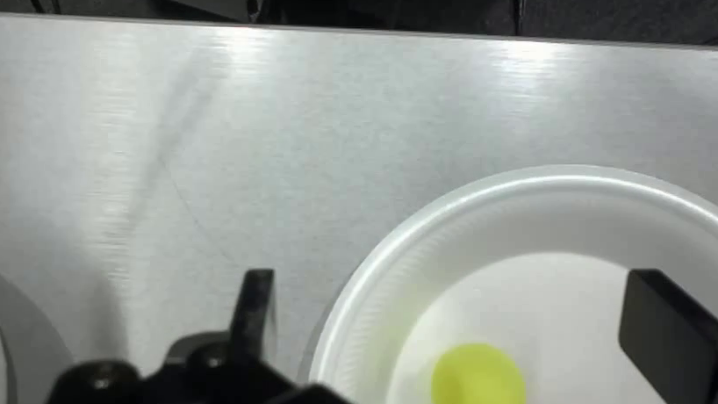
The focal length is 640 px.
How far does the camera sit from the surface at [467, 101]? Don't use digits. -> thirty-one centimetres
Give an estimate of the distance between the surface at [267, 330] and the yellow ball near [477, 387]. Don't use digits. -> sixteen centimetres
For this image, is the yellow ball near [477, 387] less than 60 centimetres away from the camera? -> yes
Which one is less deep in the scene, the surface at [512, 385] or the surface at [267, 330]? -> the surface at [267, 330]
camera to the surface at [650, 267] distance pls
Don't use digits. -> twenty-nine centimetres
